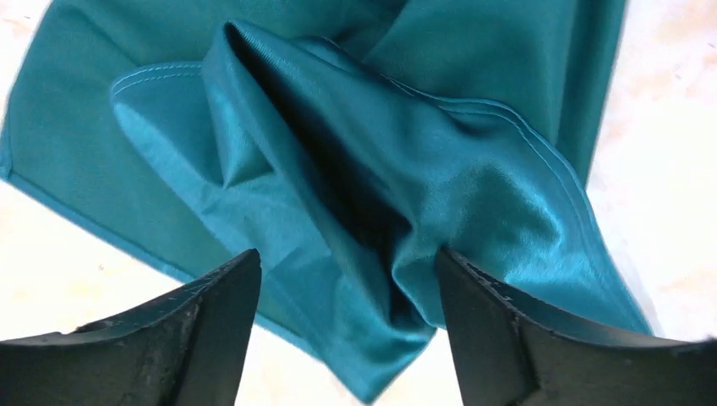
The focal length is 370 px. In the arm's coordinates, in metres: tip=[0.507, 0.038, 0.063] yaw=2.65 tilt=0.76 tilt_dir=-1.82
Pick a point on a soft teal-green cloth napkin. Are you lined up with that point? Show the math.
Soft teal-green cloth napkin: at (342, 134)
Where the gripper would land if lowered vertically: (351, 253)
Offset right in the picture ≈ -0.002 m
Offset up in the picture ≈ 0.048 m
Picture right, in the arm's axes = (cos(yaw), sin(yaw)) = (cos(2.65), sin(2.65)) = (-0.882, 0.472)
Picture up, in the arm's axes = (-sin(yaw), cos(yaw)) = (-0.472, -0.882)
Move = offset right · picture right + offset up · picture up = -0.002 · (-0.882, 0.472) + 0.048 · (-0.472, -0.882) = (-0.021, -0.043) m
Goal = tip + move = (0.507, 0.038) + (-0.021, -0.043) = (0.486, -0.005) m
Length of the move = √((-0.021)² + (-0.043)²) = 0.048 m
Lined up (within 0.02 m)? 0.048 ≥ 0.02, so no
